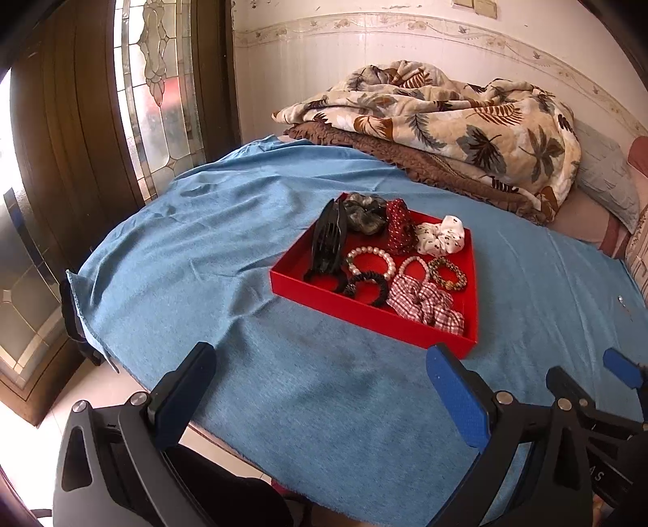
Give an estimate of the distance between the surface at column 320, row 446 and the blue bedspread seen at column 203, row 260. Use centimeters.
28.5cm
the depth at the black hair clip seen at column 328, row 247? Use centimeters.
32.1cm
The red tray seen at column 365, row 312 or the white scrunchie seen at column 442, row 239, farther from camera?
the white scrunchie
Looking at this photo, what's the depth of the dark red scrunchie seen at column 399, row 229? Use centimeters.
32.1cm
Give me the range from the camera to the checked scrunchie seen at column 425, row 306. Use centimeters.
23.7cm
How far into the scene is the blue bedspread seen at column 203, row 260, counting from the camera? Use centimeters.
33.2cm
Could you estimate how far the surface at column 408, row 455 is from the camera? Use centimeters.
16.2cm
